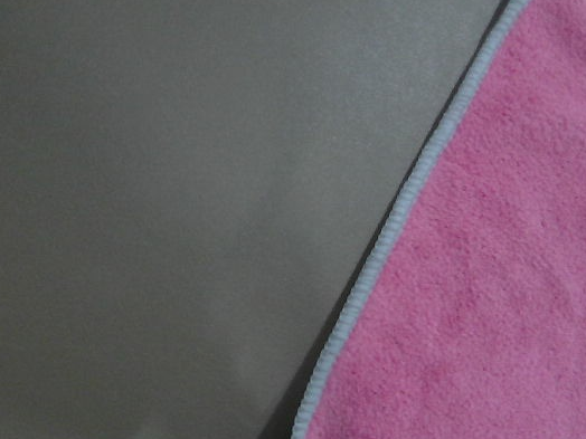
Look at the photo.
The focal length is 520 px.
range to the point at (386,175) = 183 mm
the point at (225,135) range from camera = 161 mm
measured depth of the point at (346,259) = 176 mm
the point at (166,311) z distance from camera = 153 mm
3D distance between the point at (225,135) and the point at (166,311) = 56 mm
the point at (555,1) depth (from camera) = 211 mm
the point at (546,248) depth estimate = 205 mm
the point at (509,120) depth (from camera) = 200 mm
